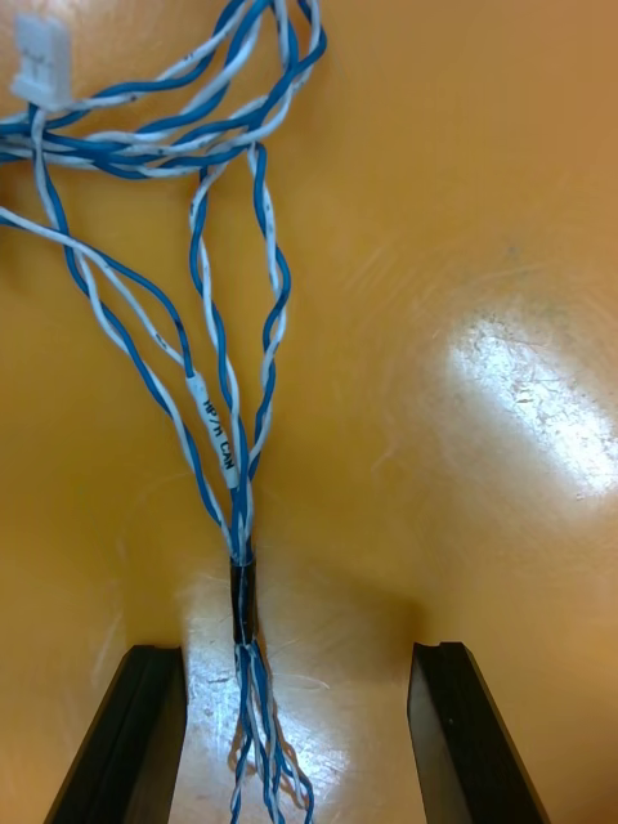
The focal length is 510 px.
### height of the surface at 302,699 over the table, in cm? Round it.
0

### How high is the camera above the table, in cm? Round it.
8

